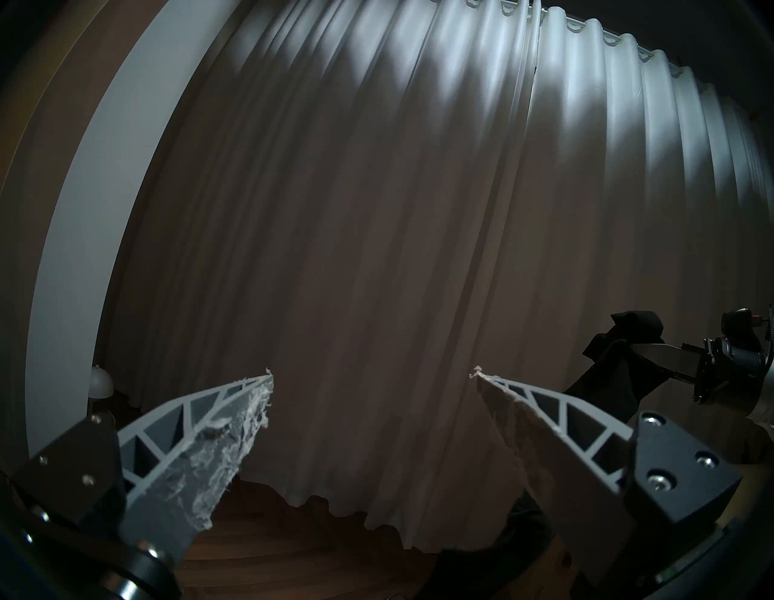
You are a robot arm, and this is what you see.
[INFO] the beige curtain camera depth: 126.2 cm
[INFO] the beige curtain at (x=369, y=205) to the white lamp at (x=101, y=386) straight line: 134.1 cm
